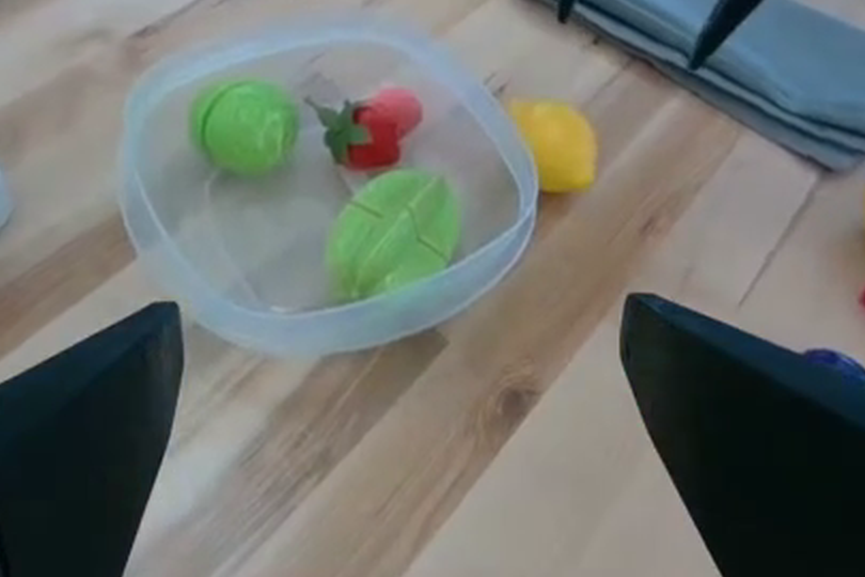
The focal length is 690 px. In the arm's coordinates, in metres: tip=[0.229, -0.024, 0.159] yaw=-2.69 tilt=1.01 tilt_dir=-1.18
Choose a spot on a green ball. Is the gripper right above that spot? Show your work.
Green ball: pixel (246, 116)
Going straight down, the gripper lands at: (314, 560)
Error right in the image ≈ -0.038 m
Error up in the image ≈ 0.180 m
Image right, in the arm's axes = (cos(yaw), sin(yaw)) = (cos(-2.69), sin(-2.69)) = (-0.900, -0.436)
Image up, in the arm's axes = (-sin(yaw), cos(yaw)) = (0.436, -0.900)
Move = error right · image right + error up · image up = -0.038 · (-0.900, -0.436) + 0.180 · (0.436, -0.900) = (0.113, -0.145) m
Target = tip + move = (0.229, -0.024) + (0.113, -0.145) = (0.342, -0.169) m
Length of the move = √(0.113² + (-0.145)²) = 0.184 m
Lined up (within 0.02 m)? 0.184 ≥ 0.02, so no
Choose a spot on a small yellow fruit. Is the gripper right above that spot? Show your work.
Small yellow fruit: pixel (554, 127)
Going straight down, the gripper lands at: (314, 560)
Error right in the image ≈ 0.112 m
Error up in the image ≈ 0.190 m
Image right, in the arm's axes = (cos(yaw), sin(yaw)) = (cos(-2.69), sin(-2.69)) = (-0.900, -0.436)
Image up, in the arm's axes = (-sin(yaw), cos(yaw)) = (0.436, -0.900)
Move = error right · image right + error up · image up = 0.112 · (-0.900, -0.436) + 0.190 · (0.436, -0.900) = (-0.018, -0.220) m
Target = tip + move = (0.229, -0.024) + (-0.018, -0.220) = (0.211, -0.244) m
Length of the move = √((-0.018)² + (-0.220)²) = 0.221 m
Lined up (within 0.02 m)? 0.221 ≥ 0.02, so no
